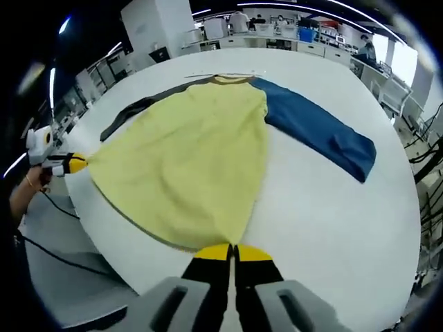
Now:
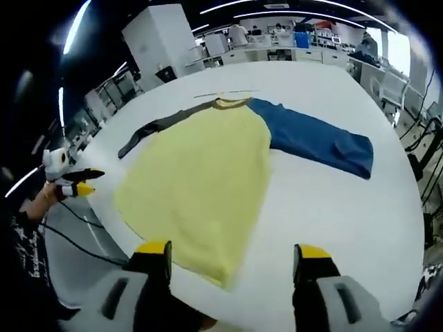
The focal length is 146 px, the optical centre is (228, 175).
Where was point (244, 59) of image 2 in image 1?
[243, 45]
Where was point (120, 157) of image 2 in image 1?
[103, 138]
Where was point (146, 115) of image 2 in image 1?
[136, 93]
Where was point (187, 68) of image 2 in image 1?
[183, 49]
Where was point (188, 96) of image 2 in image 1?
[182, 75]
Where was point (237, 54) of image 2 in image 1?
[235, 40]
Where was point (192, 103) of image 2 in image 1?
[187, 80]
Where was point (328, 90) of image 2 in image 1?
[333, 83]
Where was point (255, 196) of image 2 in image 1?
[257, 191]
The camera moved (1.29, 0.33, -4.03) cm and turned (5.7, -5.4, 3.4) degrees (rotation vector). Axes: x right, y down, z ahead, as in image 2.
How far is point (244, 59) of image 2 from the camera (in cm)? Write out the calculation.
In image 1: (243, 45)
Lens distortion: too large to triangulate
Depth ≈ 169.2 cm
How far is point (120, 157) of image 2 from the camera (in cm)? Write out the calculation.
In image 1: (103, 138)
Lens distortion: too large to triangulate
Depth ≈ 42.9 cm
